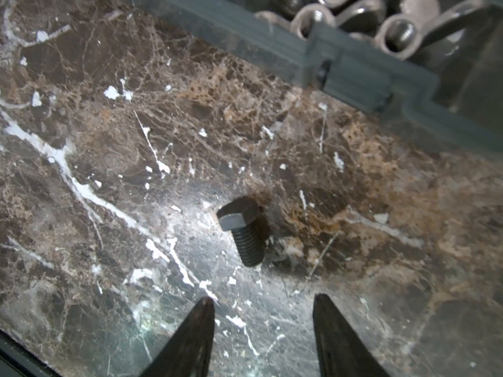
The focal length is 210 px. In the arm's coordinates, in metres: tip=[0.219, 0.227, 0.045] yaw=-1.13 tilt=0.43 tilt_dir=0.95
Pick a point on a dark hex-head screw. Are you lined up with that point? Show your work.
Dark hex-head screw: at (238, 214)
Going straight down, the gripper lands at: (274, 269)
Offset right in the image ≈ -0.015 m
Offset up in the image ≈ 0.036 m
Image right, in the arm's axes = (cos(yaw), sin(yaw)) = (cos(-1.13), sin(-1.13)) = (0.427, -0.904)
Image up, in the arm's axes = (-sin(yaw), cos(yaw)) = (0.904, 0.427)
Move = offset right · image right + offset up · image up = -0.015 · (0.427, -0.904) + 0.036 · (0.904, 0.427) = (0.026, 0.029) m
New position = tip + move = (0.219, 0.227) + (0.026, 0.029) = (0.245, 0.256) m
Length of the move = √(0.026² + 0.029²) = 0.039 m
Lined up (within 0.02 m)? 0.039 ≥ 0.02, so no
